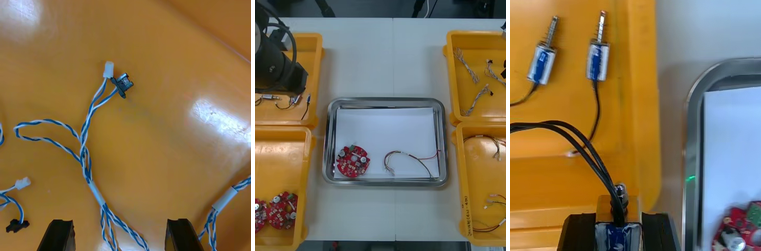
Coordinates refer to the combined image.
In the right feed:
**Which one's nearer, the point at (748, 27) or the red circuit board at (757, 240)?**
That's the point at (748, 27).

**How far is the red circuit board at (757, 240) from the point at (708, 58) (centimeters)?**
Estimated: 19.1 cm.

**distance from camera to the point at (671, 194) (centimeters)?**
Maybe 28.0 cm.

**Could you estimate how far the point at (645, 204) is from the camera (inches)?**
7.9 in or so.

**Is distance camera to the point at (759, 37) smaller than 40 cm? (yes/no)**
yes

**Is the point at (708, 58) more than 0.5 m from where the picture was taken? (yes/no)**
no

